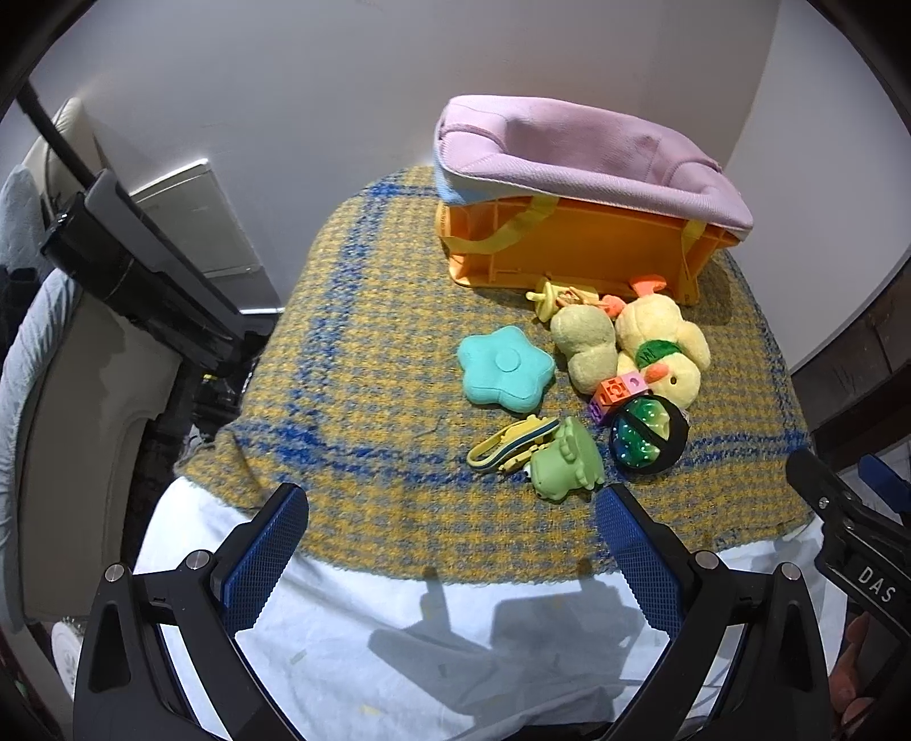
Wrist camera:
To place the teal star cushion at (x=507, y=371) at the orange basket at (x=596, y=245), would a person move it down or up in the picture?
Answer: up
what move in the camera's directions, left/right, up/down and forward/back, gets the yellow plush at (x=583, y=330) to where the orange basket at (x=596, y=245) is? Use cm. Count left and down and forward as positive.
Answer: (-2.2, -8.3, +0.7)
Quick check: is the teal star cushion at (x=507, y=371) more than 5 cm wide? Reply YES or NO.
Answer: YES.
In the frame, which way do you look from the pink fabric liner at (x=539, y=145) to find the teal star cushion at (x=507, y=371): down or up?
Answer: down
